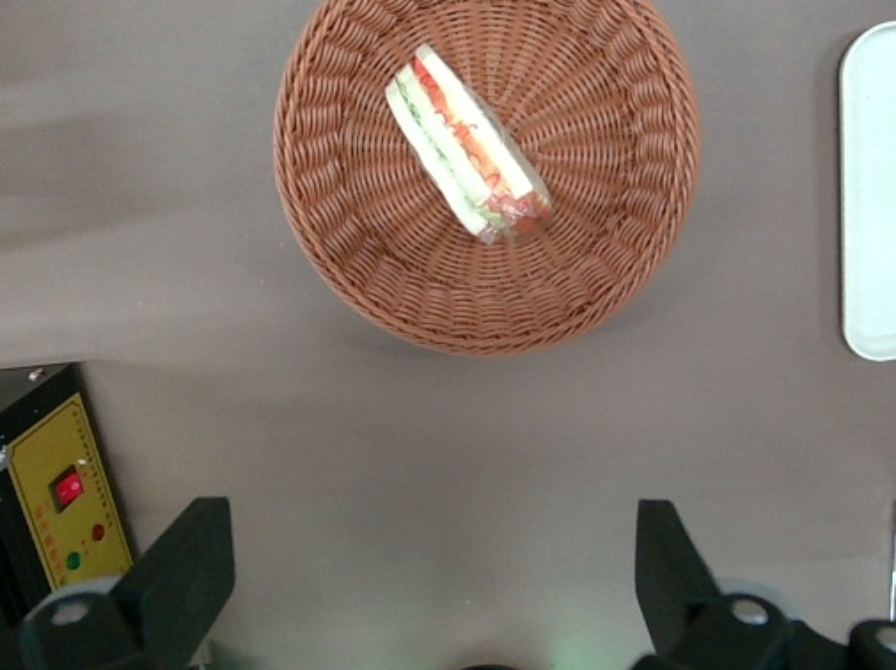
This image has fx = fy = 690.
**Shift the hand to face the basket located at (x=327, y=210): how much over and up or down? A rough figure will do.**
4 inches left and 2 inches up.

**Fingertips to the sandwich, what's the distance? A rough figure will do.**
Roughly 12 inches.

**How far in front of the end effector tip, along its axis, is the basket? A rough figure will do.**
14 inches along the approach axis.

